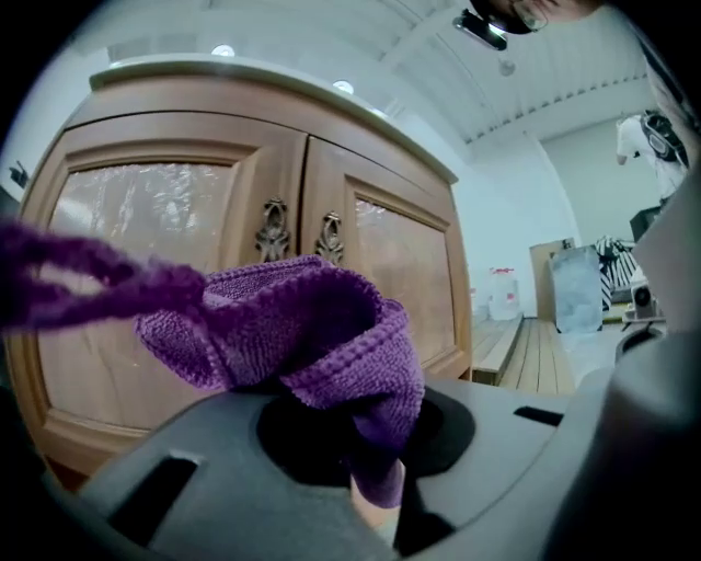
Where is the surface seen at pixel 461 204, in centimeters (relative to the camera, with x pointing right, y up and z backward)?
(169.6, 120.5, -226.4)

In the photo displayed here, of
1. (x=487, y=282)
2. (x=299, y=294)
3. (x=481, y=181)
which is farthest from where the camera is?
(x=481, y=181)

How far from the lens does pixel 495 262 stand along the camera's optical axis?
1900mm

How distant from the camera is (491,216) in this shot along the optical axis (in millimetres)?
1897

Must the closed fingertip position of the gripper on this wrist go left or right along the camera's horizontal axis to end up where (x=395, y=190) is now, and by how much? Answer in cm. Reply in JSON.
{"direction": "right", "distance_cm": 3.7}

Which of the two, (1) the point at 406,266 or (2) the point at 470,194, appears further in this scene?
(2) the point at 470,194

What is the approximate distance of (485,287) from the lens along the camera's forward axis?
150.0 cm

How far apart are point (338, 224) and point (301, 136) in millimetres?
89

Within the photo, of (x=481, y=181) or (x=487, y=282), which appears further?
(x=481, y=181)

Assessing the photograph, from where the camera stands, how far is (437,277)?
20.9cm

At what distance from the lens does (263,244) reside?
104mm

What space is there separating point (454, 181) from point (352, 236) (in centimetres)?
29.6

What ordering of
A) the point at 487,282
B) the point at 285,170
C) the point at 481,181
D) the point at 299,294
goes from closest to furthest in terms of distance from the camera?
the point at 299,294
the point at 285,170
the point at 487,282
the point at 481,181

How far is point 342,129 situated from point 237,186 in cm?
13.0

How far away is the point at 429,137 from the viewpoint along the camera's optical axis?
2.54 m

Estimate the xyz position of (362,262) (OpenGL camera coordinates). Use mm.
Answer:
(4, 14, -140)

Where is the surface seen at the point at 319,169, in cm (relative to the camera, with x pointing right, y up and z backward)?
(-3.1, 9.2, -12.1)

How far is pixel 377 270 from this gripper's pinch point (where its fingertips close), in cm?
7.4

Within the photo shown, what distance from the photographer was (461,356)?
8.59 inches

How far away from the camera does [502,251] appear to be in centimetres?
181.4

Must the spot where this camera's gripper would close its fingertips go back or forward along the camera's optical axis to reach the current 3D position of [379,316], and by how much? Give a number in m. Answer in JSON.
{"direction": "back", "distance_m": 0.034}

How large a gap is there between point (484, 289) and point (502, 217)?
3.939 feet

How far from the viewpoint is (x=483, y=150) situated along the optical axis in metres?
1.77

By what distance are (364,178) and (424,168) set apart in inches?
6.13

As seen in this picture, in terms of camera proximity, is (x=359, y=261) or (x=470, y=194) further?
(x=470, y=194)

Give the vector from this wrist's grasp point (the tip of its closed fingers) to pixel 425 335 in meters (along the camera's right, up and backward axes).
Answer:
(0.073, -0.014, -0.070)

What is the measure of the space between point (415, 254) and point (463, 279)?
129 millimetres
